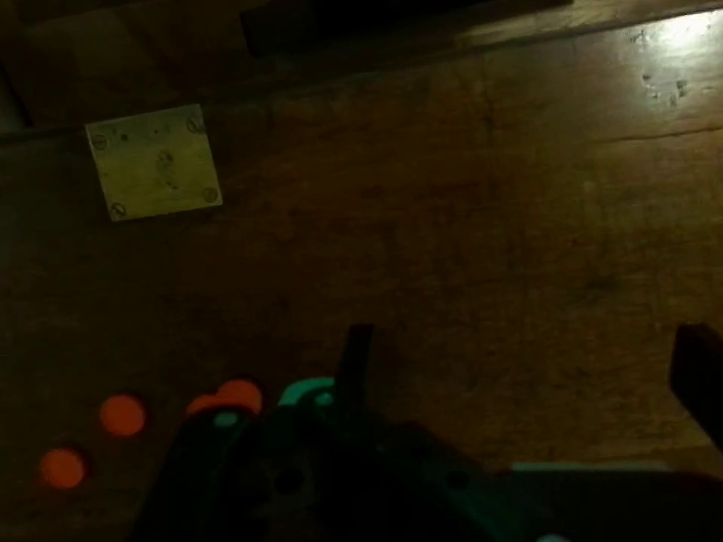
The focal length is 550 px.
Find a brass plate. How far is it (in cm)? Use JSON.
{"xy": [148, 147], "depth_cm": 36.3}
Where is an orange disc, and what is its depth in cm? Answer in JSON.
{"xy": [122, 409], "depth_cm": 40.4}
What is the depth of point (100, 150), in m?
0.365
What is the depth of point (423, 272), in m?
0.375
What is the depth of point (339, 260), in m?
0.375
